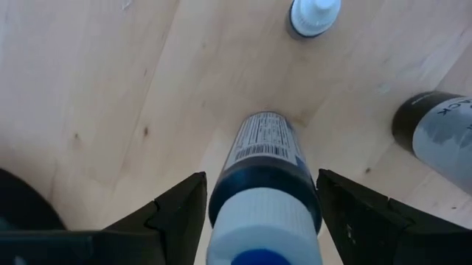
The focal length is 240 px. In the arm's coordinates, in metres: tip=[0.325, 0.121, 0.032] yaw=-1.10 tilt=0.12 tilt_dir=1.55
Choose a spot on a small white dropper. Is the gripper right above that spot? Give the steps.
Small white dropper: at (315, 16)
Where the gripper would land: (261, 145)
Error right in the image ≈ 0.019 m
Error up in the image ≈ 0.066 m
Image right, in the arm's axes = (cos(yaw), sin(yaw)) = (cos(-1.10), sin(-1.10)) = (0.454, -0.891)
Image up, in the arm's axes = (-sin(yaw), cos(yaw)) = (0.891, 0.454)
Move = error right × image right + error up × image up = 0.019 × (0.454, -0.891) + 0.066 × (0.891, 0.454) = (0.067, 0.013) m
Goal = tip + move = (0.325, 0.121) + (0.067, 0.013) = (0.392, 0.134) m
Length of the move = √(0.067² + 0.013²) = 0.068 m
Lined up (within 0.02 m)? 0.068 ≥ 0.02, so no
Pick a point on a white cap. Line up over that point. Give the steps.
White cap: at (264, 219)
Where the gripper would land: (261, 145)
Error right in the image ≈ 0.002 m
Error up in the image ≈ 0.013 m, after correcting for the viewing angle (in raw pixels, the point is below the landing spot)
Image right, in the arm's axes = (cos(yaw), sin(yaw)) = (cos(-1.10), sin(-1.10)) = (0.454, -0.891)
Image up, in the arm's axes = (-sin(yaw), cos(yaw)) = (0.891, 0.454)
Move = error right × image right + error up × image up = 0.002 × (0.454, -0.891) + 0.013 × (0.891, 0.454) = (0.012, 0.004) m
Goal = tip + move = (0.325, 0.121) + (0.012, 0.004) = (0.337, 0.125) m
Length of the move = √(0.012² + 0.004²) = 0.013 m
Lined up before the move (within 0.02 m)? 0.013 < 0.02, so yes
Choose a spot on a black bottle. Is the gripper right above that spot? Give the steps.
Black bottle: at (436, 140)
Where the gripper would land: (261, 145)
Error right in the image ≈ 0.072 m
Error up in the image ≈ 0.020 m
Image right, in the arm's axes = (cos(yaw), sin(yaw)) = (cos(-1.10), sin(-1.10)) = (0.454, -0.891)
Image up, in the arm's axes = (-sin(yaw), cos(yaw)) = (0.891, 0.454)
Move = error right × image right + error up × image up = 0.072 × (0.454, -0.891) + 0.020 × (0.891, 0.454) = (0.051, -0.055) m
Goal = tip + move = (0.325, 0.121) + (0.051, -0.055) = (0.376, 0.066) m
Length of the move = √(0.051² + (-0.055)²) = 0.075 m
Lined up (within 0.02 m)? 0.075 ≥ 0.02, so no
